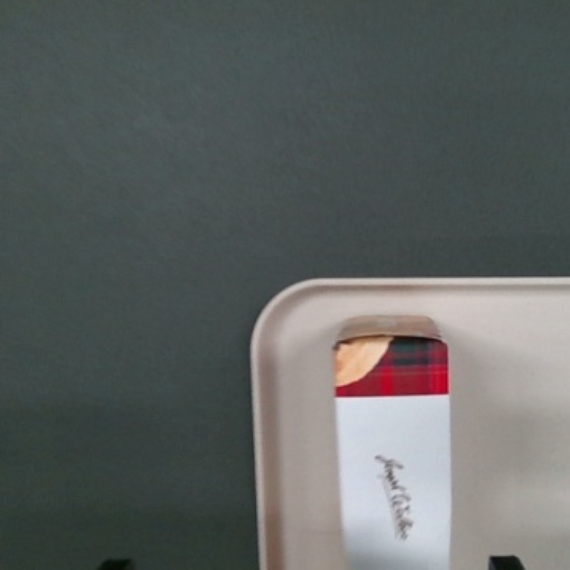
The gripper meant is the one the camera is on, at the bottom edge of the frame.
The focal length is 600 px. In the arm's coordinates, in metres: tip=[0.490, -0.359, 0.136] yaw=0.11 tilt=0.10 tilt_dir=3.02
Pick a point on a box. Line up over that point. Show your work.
Box: pixel (392, 513)
Where the gripper would land: (351, 438)
Error right in the picture ≈ 0.021 m
Error up in the picture ≈ -0.001 m
Picture right, in the arm's axes = (cos(yaw), sin(yaw)) = (cos(0.11), sin(0.11)) = (0.994, 0.110)
Picture up, in the arm's axes = (-sin(yaw), cos(yaw)) = (-0.110, 0.994)
Move = error right * picture right + error up * picture up = 0.021 * (0.994, 0.110) + (-0.001) * (-0.110, 0.994) = (0.021, 0.001) m
Target = tip + move = (0.490, -0.359) + (0.021, 0.001) = (0.511, -0.358) m
Distance to move = sqrt(0.021^2 + 0.001^2) = 0.021 m
Already lined up (within 0.02 m)? 0.021 >= 0.02, so no
